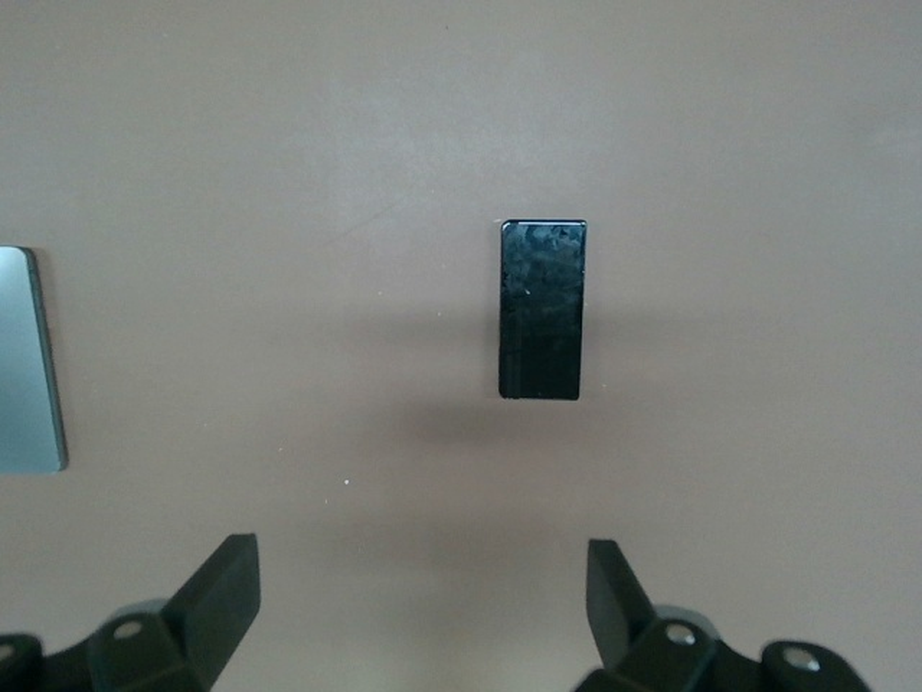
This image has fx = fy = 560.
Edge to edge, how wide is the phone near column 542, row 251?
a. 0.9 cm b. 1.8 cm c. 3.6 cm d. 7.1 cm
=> d. 7.1 cm
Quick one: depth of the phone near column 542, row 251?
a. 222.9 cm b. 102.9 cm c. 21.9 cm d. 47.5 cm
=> d. 47.5 cm
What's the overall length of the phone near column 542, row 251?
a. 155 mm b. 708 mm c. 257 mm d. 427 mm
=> a. 155 mm
